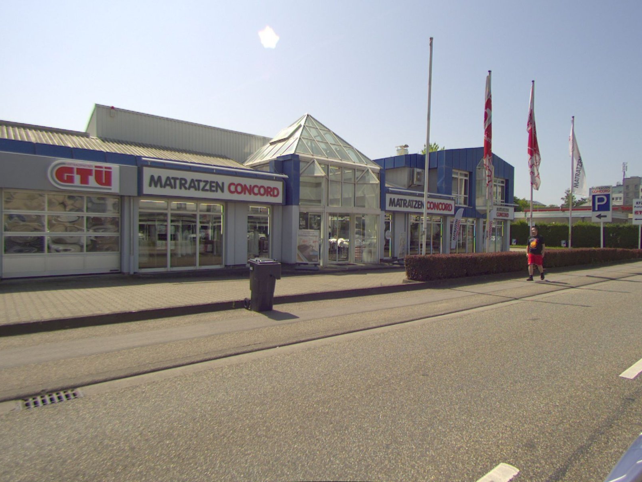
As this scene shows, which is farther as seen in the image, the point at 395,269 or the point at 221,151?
the point at 221,151

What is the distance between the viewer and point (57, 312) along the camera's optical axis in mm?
7063

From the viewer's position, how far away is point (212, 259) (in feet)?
60.9

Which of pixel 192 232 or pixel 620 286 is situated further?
pixel 192 232

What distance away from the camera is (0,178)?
10.8 meters

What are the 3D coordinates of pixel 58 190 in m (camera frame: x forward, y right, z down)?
(11.66, -7.52, -1.41)

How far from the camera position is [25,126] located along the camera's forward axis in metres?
15.5

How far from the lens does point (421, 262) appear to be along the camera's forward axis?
1138 centimetres

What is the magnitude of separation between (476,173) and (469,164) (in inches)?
42.3

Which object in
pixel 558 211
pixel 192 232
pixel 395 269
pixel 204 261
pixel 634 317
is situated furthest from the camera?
pixel 558 211

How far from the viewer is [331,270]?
15.6 meters

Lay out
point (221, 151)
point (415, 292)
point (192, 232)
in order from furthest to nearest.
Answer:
1. point (221, 151)
2. point (192, 232)
3. point (415, 292)

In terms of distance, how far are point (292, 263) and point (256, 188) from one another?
331 cm

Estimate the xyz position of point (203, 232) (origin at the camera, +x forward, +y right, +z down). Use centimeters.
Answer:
(1567, -455, -32)

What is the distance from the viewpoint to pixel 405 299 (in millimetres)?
9079

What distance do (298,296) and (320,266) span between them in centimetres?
843

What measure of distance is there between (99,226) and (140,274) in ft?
17.3

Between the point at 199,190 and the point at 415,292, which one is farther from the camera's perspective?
the point at 199,190

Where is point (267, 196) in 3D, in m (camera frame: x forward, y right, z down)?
(15.92, -2.11, -1.69)

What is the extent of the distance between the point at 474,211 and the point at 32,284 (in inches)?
940

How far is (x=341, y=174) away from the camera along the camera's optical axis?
72.9 ft

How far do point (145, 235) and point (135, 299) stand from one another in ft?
23.6

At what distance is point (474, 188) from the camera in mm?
26308
